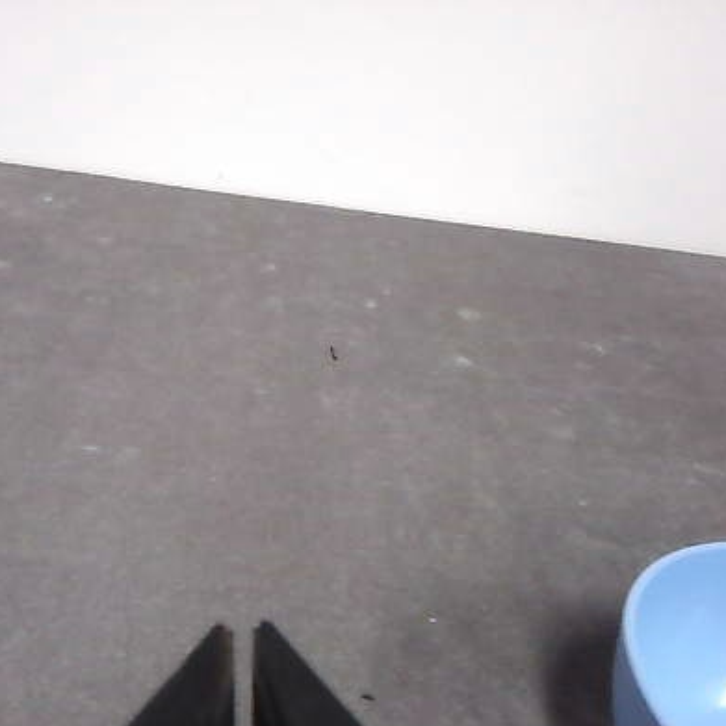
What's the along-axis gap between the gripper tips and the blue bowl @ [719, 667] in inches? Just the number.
5.0
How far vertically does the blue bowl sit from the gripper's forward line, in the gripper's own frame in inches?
3.6 down
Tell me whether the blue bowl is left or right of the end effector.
right
